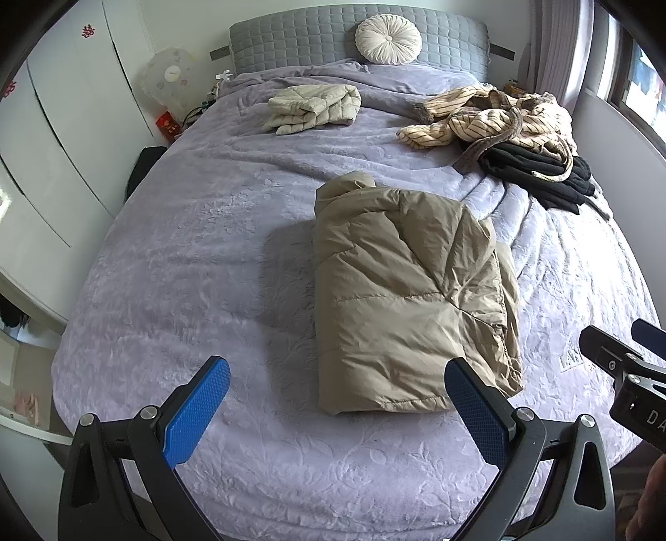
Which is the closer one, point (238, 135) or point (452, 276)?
point (452, 276)

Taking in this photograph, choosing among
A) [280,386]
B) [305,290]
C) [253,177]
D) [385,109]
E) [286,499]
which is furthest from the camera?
[385,109]

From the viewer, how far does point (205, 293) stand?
44.5cm

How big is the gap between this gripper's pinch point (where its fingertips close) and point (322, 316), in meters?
0.192

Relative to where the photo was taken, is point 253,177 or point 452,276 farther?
point 253,177

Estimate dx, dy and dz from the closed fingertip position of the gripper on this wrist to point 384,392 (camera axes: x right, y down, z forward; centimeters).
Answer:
(5.3, 8.2, 12.0)

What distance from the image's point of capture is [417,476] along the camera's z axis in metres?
0.246

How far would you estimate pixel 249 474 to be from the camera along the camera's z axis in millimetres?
261

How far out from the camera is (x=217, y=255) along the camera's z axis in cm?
49.2

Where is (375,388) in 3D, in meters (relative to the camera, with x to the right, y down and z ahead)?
(0.044, 0.113, 0.253)

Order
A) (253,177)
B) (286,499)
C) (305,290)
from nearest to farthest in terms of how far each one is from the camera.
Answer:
(286,499), (305,290), (253,177)

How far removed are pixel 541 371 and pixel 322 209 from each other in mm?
463

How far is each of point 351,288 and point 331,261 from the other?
0.167 ft

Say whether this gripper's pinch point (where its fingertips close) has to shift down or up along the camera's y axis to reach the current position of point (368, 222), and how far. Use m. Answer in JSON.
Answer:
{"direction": "up", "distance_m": 0.114}

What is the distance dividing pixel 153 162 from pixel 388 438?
6.588 ft

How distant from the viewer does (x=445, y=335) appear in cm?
26.3

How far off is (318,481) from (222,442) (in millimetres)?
146

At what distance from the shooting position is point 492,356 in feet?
0.858

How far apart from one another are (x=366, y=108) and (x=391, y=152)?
1.234 feet

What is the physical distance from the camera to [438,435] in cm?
28.1

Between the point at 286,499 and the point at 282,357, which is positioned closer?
the point at 286,499

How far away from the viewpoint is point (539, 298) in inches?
14.61

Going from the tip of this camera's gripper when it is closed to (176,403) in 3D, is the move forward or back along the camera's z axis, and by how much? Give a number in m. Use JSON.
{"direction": "back", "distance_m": 0.058}

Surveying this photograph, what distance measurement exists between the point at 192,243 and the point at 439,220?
51.3 cm

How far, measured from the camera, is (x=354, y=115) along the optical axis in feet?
2.504

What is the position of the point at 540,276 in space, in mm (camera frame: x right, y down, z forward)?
(416, -13, 394)

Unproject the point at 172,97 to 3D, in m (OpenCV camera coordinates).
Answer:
(-1.233, -1.408, 1.250)
